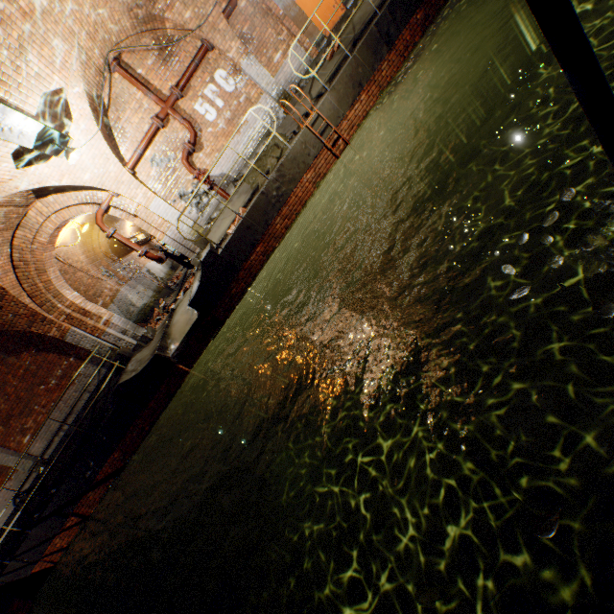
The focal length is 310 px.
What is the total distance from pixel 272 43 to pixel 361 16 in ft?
9.12

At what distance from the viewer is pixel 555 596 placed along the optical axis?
4.02 m

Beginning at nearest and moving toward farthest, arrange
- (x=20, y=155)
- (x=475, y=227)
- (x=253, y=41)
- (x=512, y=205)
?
1. (x=20, y=155)
2. (x=512, y=205)
3. (x=475, y=227)
4. (x=253, y=41)

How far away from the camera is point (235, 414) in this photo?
397 inches

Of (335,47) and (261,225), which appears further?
(335,47)

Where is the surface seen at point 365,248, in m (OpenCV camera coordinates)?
(1.83, -1.83, 9.67)

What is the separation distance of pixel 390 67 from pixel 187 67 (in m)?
5.71

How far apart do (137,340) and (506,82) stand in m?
14.5

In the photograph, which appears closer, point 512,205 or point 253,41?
point 512,205

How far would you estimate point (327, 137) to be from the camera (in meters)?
8.30

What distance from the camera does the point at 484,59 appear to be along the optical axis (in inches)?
354

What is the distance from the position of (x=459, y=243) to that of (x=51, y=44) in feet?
33.1

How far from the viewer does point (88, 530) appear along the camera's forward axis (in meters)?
9.77

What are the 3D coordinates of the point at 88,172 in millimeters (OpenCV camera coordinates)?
(-5949, -3674, 8367)

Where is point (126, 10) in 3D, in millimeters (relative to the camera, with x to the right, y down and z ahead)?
(-4140, -6797, 7027)

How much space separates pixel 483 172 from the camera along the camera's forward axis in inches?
356

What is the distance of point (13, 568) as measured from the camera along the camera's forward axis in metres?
9.35

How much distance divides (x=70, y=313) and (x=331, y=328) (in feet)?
27.3

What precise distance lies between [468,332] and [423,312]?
1.37 meters

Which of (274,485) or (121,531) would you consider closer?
(274,485)

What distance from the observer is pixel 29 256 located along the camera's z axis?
8.98m

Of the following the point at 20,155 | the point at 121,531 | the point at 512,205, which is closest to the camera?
the point at 20,155

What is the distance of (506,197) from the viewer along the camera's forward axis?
27.0ft
